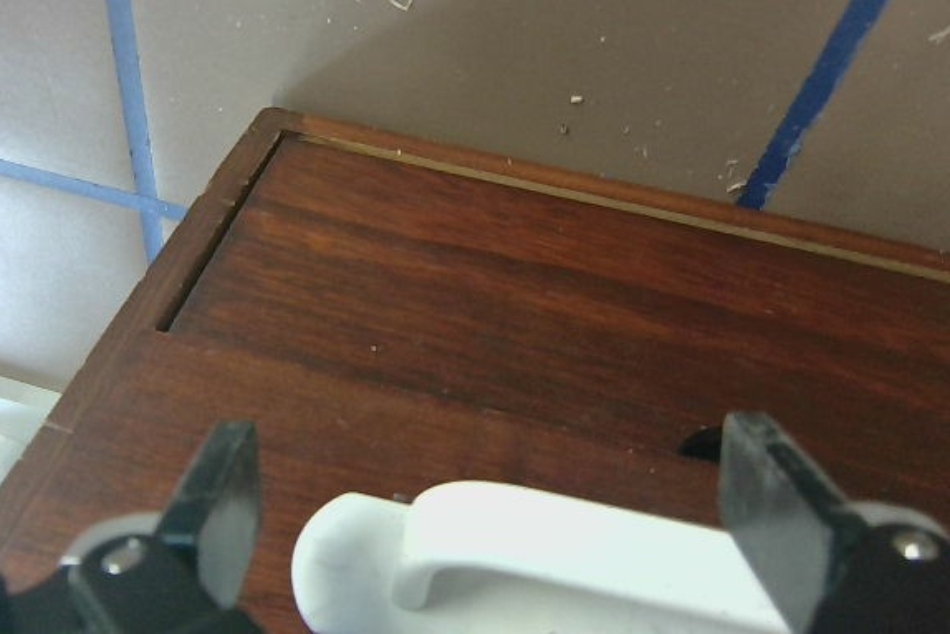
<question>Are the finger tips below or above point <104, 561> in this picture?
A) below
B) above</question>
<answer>B</answer>
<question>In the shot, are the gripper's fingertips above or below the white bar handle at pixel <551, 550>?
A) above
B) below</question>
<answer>A</answer>
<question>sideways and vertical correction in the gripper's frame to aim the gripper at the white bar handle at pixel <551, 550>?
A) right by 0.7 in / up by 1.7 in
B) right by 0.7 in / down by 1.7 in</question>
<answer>B</answer>
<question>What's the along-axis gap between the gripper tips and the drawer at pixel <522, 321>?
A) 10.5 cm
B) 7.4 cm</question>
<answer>B</answer>
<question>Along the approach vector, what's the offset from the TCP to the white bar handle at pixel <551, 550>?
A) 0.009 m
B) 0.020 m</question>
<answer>B</answer>
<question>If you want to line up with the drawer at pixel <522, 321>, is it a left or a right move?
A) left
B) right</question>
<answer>B</answer>
